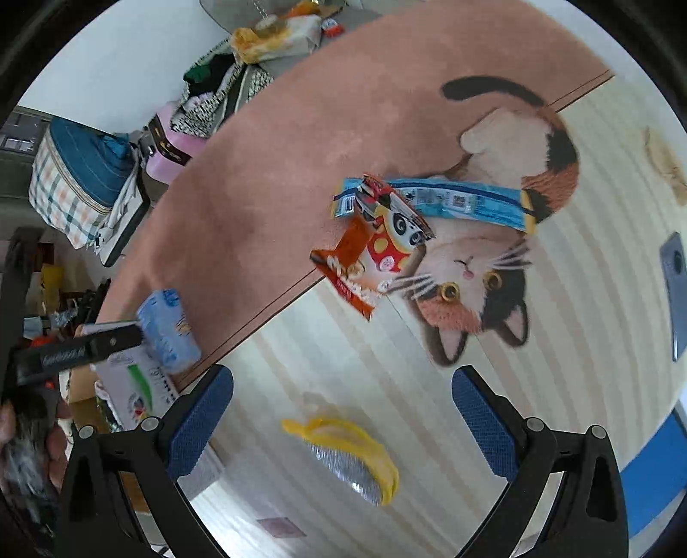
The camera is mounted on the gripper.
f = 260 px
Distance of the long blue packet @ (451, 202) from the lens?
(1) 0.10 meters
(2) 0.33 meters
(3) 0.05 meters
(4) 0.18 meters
4
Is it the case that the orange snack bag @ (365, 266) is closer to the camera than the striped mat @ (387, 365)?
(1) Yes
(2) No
1
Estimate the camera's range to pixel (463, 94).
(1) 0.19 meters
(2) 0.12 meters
1
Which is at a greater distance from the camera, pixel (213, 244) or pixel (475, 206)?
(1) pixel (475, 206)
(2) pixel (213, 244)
2
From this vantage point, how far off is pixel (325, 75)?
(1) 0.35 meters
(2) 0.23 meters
2
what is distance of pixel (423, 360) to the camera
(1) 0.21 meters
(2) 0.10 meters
1
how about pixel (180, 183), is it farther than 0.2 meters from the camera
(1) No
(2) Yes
2
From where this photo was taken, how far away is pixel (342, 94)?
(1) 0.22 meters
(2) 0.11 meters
1
